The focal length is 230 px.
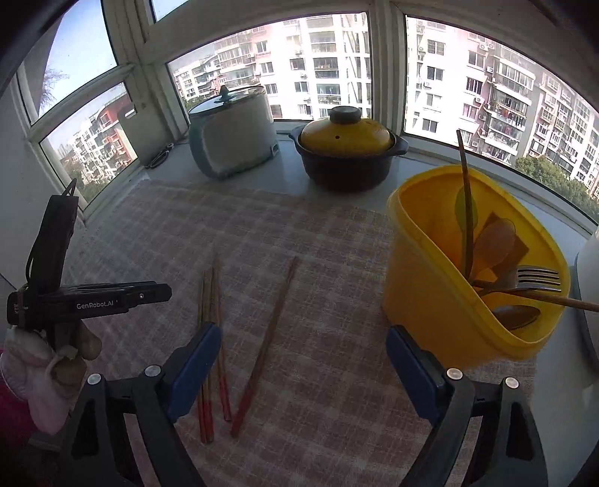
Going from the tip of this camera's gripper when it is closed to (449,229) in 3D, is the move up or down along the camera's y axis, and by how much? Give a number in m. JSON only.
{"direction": "up", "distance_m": 0.065}

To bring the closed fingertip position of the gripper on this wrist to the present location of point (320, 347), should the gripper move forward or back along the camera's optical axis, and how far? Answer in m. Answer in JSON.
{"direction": "forward", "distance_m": 0.091}

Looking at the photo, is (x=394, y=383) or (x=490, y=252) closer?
(x=490, y=252)

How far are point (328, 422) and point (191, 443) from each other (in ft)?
0.49

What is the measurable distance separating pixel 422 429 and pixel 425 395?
0.521 ft

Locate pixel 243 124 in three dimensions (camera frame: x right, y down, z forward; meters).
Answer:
(-0.107, -0.249, 0.359)

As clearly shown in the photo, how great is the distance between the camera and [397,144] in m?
0.29

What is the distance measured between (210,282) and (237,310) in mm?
59

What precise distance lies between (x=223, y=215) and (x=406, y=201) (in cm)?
29.4

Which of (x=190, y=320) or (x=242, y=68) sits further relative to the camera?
(x=242, y=68)

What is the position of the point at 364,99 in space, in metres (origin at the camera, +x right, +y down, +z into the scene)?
(0.136, -0.352, 0.398)

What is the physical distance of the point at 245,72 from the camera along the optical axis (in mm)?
433

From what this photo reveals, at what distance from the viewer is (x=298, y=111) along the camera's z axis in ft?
1.61

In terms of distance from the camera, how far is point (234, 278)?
283 millimetres

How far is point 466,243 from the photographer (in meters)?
0.16

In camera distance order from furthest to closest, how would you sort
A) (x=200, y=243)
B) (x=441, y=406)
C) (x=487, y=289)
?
1. (x=200, y=243)
2. (x=487, y=289)
3. (x=441, y=406)

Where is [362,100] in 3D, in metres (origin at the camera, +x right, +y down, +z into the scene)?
(0.134, -0.350, 0.402)

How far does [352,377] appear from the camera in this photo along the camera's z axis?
0.20 meters

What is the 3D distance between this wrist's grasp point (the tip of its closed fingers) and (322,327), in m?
0.11

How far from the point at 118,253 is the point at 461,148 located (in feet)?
1.80

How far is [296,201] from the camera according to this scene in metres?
0.35

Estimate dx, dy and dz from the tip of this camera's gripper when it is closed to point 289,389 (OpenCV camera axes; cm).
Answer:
(-1.3, 8.7, 6.9)

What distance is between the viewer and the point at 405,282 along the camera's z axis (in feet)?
0.49

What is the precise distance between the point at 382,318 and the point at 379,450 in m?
0.14

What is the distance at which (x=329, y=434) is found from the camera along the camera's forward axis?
167 millimetres

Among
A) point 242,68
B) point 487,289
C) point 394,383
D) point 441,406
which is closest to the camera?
point 441,406

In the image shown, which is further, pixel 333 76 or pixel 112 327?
pixel 333 76
